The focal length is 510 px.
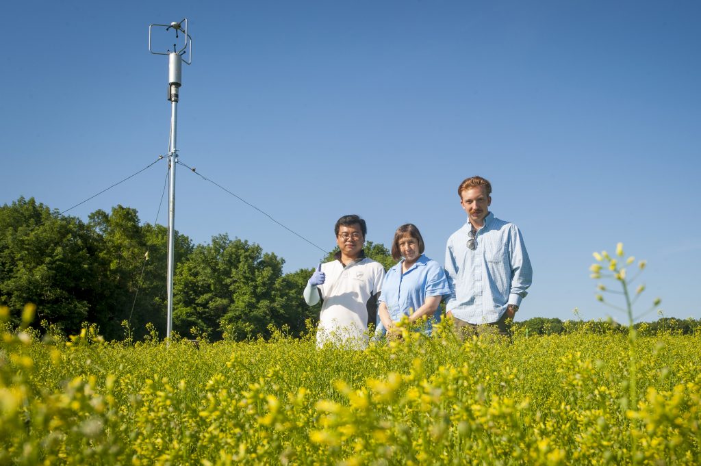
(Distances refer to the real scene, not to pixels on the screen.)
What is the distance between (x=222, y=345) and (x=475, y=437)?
22.3ft

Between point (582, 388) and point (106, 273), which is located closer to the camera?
point (582, 388)

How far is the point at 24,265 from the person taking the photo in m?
29.1

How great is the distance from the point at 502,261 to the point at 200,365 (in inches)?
135

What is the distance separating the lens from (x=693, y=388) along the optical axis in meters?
2.39

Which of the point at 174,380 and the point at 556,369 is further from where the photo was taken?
the point at 174,380

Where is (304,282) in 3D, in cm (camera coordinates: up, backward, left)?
(-453, -4678, 418)

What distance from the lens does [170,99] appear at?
1327cm

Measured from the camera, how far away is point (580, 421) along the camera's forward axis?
245cm

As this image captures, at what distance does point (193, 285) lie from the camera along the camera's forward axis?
42750 mm

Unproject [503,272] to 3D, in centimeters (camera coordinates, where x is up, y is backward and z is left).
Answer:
(-43, -566, -170)

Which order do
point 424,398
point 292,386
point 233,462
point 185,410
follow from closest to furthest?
1. point 424,398
2. point 233,462
3. point 185,410
4. point 292,386

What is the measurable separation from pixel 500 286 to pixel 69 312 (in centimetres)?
2867

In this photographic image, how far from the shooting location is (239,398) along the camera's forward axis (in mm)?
2887

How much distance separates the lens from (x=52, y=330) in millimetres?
10250

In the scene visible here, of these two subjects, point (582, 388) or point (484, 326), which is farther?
point (484, 326)

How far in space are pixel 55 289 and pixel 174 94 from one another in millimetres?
20449

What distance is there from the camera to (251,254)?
145 feet

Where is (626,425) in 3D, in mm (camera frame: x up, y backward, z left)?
(-1041, -2756, -1495)

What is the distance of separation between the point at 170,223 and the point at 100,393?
9282 mm

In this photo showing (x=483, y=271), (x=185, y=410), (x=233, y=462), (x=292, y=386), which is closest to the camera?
(x=233, y=462)

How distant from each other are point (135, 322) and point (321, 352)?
30269mm

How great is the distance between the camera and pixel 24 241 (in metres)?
29.9
